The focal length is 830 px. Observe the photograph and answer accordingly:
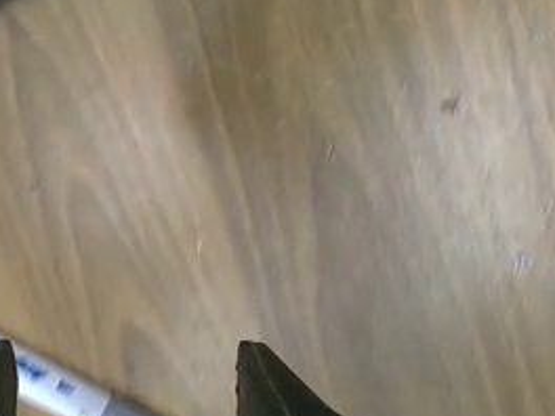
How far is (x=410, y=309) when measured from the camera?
0.745 feet

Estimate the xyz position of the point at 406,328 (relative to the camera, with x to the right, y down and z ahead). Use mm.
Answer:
(34, 33, 229)

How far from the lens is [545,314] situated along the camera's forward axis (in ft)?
0.739

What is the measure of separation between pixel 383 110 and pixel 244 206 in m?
0.043

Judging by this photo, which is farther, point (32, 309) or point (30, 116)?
point (32, 309)

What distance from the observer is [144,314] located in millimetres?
232

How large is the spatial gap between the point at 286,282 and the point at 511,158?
2.54 inches

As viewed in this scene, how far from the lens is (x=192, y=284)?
0.228 m

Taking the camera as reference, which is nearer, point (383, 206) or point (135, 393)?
point (383, 206)

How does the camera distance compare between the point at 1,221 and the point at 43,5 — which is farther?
the point at 1,221

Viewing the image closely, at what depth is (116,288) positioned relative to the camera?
0.229 metres

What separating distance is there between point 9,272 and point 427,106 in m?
0.122

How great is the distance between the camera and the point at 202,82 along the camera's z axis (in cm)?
20.7

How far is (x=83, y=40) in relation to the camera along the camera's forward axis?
205 mm

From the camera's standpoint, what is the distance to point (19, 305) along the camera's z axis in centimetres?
23.3

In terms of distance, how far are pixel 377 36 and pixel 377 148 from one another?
2.7 centimetres

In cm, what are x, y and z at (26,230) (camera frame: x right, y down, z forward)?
(-7.0, 0.6, 22.4)

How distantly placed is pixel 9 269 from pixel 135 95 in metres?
0.065

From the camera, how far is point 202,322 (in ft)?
0.761

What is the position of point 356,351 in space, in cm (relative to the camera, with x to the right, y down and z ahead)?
(2.1, 4.0, 23.2)

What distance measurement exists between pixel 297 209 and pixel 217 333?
0.044m
